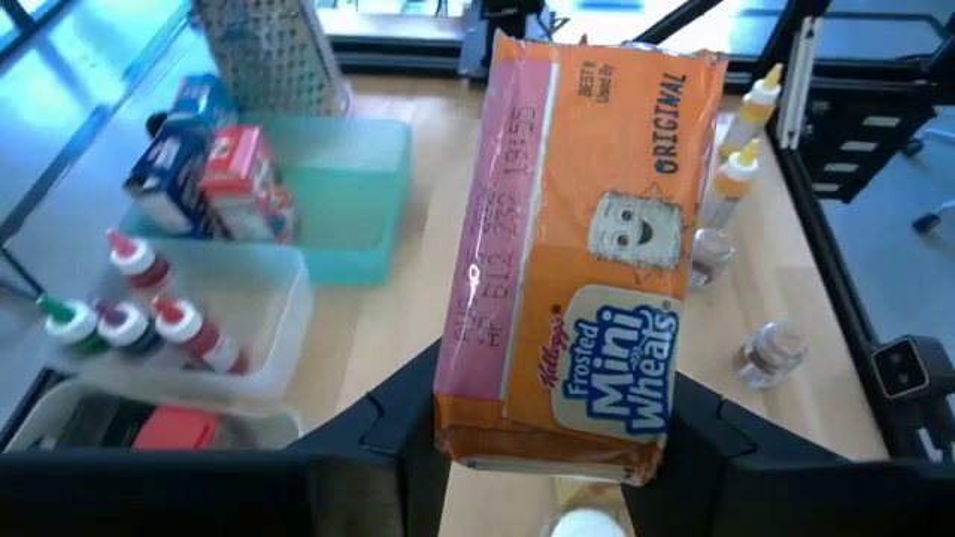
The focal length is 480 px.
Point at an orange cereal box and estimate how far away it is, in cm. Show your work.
Location: (581, 255)
Edges: (540, 471), (608, 49)
Apparent span = sqrt((608 - 540)^2 + (471 - 49)^2) = 427 px
True span ≈ 6.8 cm
Depth = focal length * true span / apparent span = 480 * 6.8 / 427 = 7.6 cm
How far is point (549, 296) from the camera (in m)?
0.073
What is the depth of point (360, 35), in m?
0.748
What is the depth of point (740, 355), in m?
0.434
